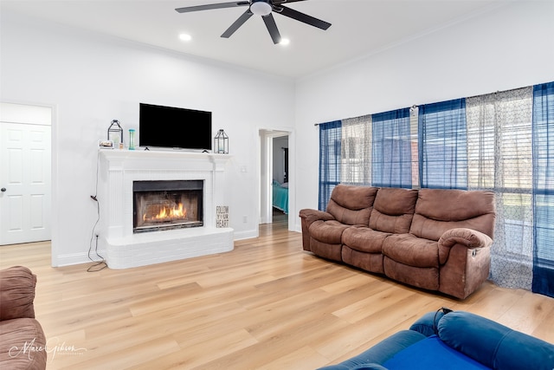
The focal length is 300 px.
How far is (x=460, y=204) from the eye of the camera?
3.39 m

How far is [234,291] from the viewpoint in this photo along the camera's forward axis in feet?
10.1

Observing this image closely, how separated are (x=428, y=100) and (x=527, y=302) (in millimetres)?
2559

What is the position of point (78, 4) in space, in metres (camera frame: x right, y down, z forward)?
(-2.22, -2.02, 3.37)

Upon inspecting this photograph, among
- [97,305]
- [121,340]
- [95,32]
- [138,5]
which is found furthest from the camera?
[95,32]

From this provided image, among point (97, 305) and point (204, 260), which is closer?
point (97, 305)

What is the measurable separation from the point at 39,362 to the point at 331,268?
316cm

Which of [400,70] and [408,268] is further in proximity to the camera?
[400,70]

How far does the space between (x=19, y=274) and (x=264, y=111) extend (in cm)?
465

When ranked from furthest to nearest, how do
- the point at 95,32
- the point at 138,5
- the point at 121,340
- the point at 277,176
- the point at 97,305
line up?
the point at 277,176
the point at 95,32
the point at 138,5
the point at 97,305
the point at 121,340

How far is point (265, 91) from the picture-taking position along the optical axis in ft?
18.7

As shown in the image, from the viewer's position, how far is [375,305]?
2.77m

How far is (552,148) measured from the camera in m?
2.98

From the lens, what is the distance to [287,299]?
2.91 m

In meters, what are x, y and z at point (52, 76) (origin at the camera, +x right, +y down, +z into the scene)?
(-2.84, -1.37, 3.81)

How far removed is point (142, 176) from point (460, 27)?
15.1 ft

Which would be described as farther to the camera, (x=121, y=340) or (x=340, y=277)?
(x=340, y=277)

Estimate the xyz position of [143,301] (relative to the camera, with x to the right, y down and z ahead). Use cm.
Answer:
(-126, 110, 285)

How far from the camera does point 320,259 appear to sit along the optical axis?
4246 millimetres

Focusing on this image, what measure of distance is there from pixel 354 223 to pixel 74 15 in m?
4.44

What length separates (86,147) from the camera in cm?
404

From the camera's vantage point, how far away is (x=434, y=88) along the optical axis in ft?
13.0

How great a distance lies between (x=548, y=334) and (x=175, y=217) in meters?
4.58
